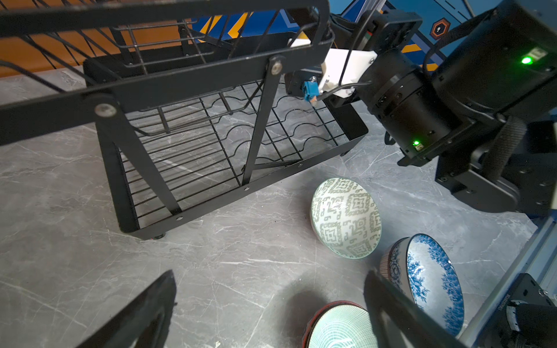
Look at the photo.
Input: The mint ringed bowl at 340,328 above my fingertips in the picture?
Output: No
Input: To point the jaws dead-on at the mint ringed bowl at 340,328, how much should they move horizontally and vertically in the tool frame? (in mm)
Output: Right by 95 millimetres, then down by 211 millimetres
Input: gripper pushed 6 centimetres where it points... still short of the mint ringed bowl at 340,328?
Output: Yes
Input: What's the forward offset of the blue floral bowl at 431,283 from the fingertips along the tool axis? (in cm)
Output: 13.6 centimetres
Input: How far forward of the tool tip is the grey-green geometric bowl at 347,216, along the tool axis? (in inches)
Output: 8.7 inches
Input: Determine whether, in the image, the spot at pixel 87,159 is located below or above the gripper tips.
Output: Above
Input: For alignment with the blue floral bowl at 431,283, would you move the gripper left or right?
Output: Right
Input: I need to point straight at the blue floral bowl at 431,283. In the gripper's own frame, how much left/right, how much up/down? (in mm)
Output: Right by 255 millimetres, then down by 200 millimetres
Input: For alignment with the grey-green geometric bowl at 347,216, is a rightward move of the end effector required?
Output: Yes
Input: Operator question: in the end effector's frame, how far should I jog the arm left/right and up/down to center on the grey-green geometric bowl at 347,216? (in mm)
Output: Right by 142 millimetres, then down by 144 millimetres
